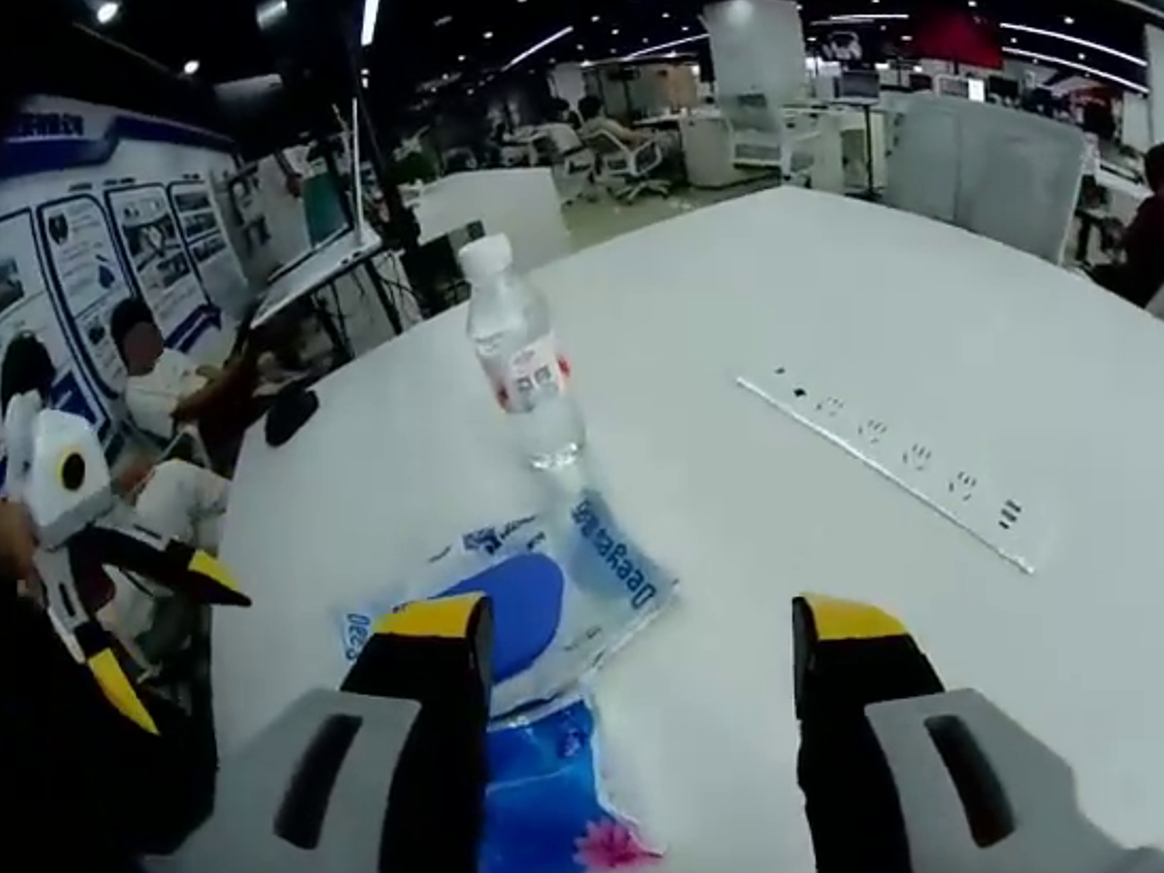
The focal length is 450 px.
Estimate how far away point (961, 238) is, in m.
0.589
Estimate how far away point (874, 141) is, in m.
2.879
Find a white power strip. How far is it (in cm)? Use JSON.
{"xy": [942, 476], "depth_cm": 26.8}
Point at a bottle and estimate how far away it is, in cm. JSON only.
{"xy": [521, 360], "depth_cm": 28.0}
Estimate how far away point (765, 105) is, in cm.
256.5
